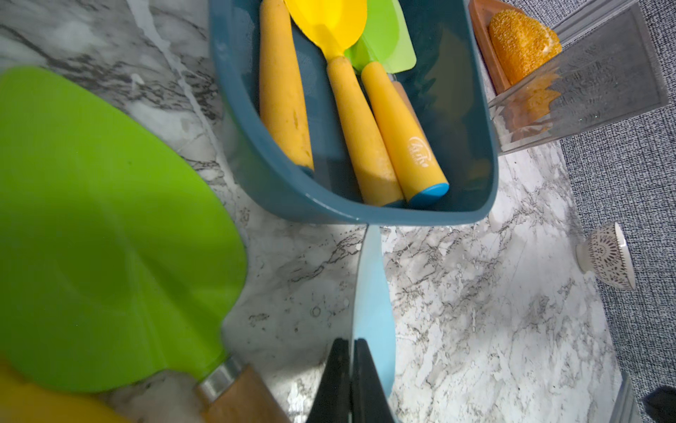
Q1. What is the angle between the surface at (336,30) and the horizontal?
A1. 24 deg

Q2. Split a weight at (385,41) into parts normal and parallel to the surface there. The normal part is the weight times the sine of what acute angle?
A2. 82 deg

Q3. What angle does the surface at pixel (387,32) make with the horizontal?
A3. 8 deg

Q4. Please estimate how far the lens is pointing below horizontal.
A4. 55 deg

